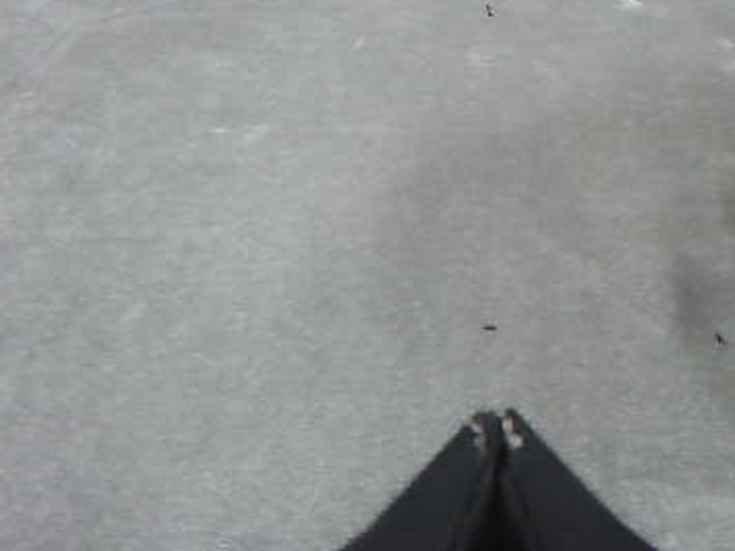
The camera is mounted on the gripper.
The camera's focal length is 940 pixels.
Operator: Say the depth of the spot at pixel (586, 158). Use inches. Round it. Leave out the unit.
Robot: 15
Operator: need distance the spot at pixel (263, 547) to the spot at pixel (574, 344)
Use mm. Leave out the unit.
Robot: 113
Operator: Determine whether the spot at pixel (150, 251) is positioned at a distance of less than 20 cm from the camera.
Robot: nope
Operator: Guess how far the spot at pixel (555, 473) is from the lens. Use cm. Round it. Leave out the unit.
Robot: 11
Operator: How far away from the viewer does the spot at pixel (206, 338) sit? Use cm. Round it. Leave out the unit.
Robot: 31
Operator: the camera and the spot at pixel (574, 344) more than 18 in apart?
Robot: nope
